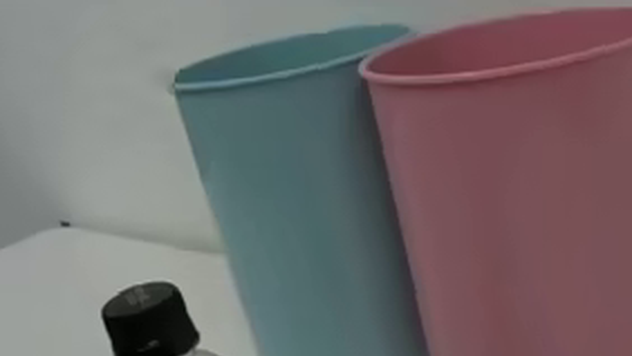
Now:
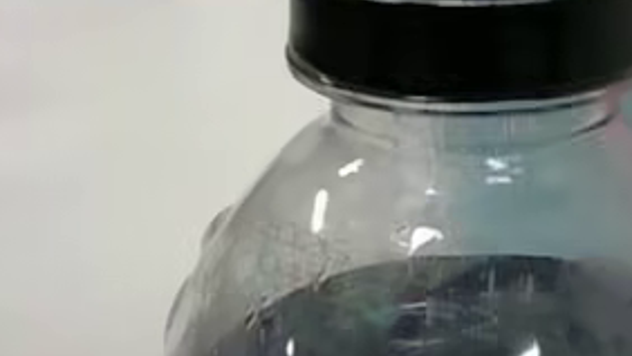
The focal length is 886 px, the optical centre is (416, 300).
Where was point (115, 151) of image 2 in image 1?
out of view
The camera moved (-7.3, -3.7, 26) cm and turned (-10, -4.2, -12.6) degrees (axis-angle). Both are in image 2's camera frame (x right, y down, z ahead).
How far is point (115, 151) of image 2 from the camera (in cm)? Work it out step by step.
Match in image 1: out of view, so can't triangulate
Depth ~ 44.5 cm
